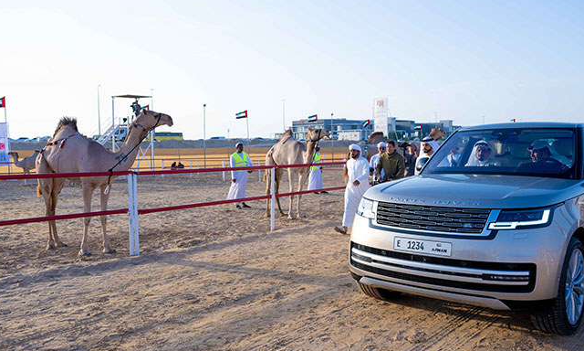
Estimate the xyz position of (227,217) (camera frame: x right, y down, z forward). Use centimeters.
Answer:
(-166, 107, 1269)

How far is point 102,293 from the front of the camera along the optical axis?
229 inches

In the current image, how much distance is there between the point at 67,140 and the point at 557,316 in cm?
802

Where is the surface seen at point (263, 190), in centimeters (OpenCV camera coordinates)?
(-113, 60, 1942)

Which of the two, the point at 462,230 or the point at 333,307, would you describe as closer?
the point at 462,230

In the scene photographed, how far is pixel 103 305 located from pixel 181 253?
2651mm

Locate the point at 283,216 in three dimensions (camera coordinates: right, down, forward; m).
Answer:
(-0.22, 1.06, 12.78)

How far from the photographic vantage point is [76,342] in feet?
14.2

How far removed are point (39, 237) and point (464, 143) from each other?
8.26m

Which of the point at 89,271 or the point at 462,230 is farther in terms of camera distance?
the point at 89,271

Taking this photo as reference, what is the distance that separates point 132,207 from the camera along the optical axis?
7960 millimetres

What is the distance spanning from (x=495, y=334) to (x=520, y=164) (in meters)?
1.90

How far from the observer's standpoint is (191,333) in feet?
14.7

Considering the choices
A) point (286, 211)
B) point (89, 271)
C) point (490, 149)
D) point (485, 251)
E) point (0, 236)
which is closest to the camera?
point (485, 251)

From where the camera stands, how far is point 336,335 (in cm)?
438

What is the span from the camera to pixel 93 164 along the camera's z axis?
8.63m

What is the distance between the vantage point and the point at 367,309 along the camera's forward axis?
506 centimetres

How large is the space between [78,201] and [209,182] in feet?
29.5

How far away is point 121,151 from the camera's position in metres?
8.99

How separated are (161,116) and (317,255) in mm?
4042

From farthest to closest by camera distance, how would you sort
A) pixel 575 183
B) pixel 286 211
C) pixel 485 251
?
1. pixel 286 211
2. pixel 575 183
3. pixel 485 251

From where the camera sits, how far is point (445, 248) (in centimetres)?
401
